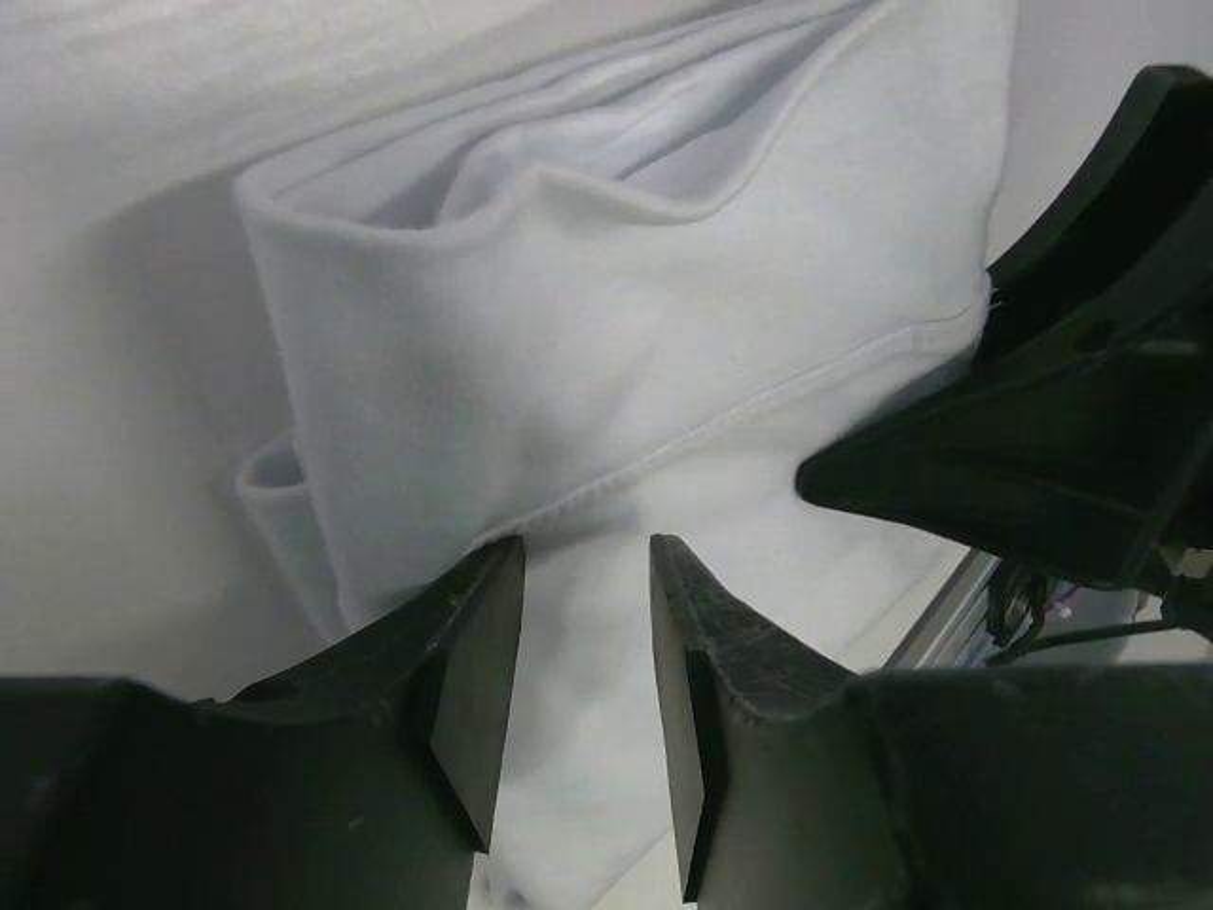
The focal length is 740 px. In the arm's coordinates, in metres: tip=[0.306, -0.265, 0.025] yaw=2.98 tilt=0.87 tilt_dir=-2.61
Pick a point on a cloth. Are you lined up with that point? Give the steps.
Cloth: at (582, 292)
Spot straight below the gripper: (567, 538)
Error right in the image ≈ 0.002 m
Error up in the image ≈ 0.050 m
Image right, in the arm's axes = (cos(yaw), sin(yaw)) = (cos(2.98), sin(2.98)) = (-0.987, 0.161)
Image up, in the arm's axes = (-sin(yaw), cos(yaw)) = (-0.161, -0.987)
Move = error right × image right + error up × image up = 0.002 × (-0.987, 0.161) + 0.050 × (-0.161, -0.987) = (-0.010, -0.049) m
Goal = tip + move = (0.306, -0.265) + (-0.010, -0.049) = (0.296, -0.314) m
Distance to move = √((-0.010)² + (-0.049)²) = 0.050 m
Lined up (within 0.02 m)? 0.050 ≥ 0.02, so no
